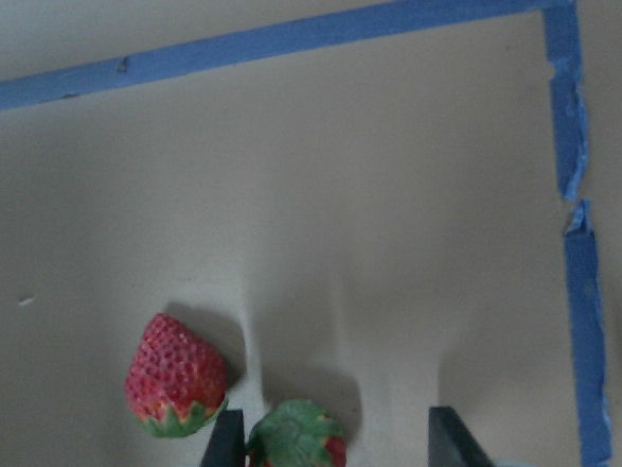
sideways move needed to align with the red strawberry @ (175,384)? Left by 4.9 centimetres.
